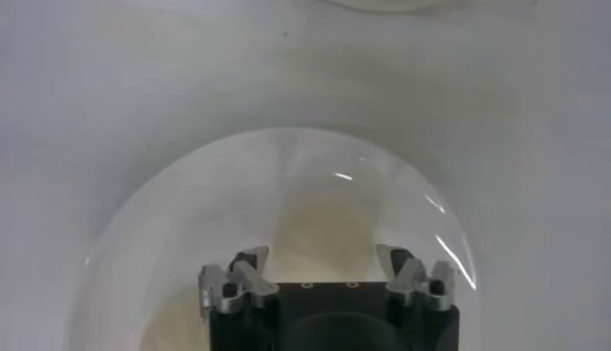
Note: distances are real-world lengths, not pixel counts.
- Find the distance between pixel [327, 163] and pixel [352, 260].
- Somewhere around 8.2 cm.
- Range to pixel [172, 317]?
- Somewhere near 23.6 cm.
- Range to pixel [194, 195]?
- About 23.3 cm.
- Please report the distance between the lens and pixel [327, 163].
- Close to 25.0 cm.
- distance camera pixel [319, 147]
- About 24.6 cm.
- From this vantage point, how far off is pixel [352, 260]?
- 25.8 cm.
